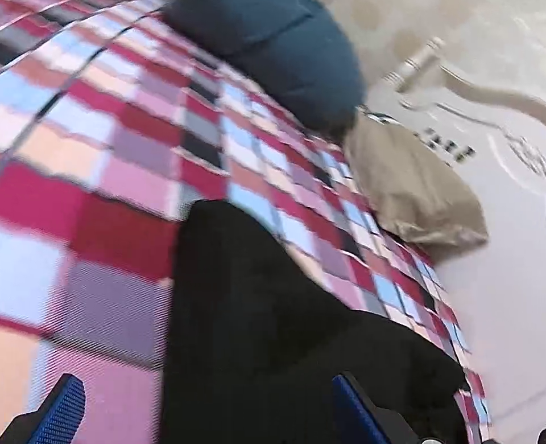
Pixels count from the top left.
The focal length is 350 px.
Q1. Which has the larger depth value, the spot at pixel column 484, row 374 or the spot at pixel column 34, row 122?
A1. The spot at pixel column 484, row 374.

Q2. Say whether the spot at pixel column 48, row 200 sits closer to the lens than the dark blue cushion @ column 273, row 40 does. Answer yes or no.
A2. Yes.

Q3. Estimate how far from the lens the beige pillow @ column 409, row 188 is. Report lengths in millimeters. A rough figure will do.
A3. 772mm.

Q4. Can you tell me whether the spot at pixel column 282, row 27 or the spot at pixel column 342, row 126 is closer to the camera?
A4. The spot at pixel column 282, row 27.

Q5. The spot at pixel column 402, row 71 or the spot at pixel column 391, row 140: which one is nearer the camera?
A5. The spot at pixel column 391, row 140.

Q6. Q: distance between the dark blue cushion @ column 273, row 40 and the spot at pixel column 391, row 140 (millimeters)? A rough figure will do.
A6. 439mm.

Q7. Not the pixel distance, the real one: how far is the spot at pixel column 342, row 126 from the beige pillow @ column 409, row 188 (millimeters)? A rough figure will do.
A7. 273mm.

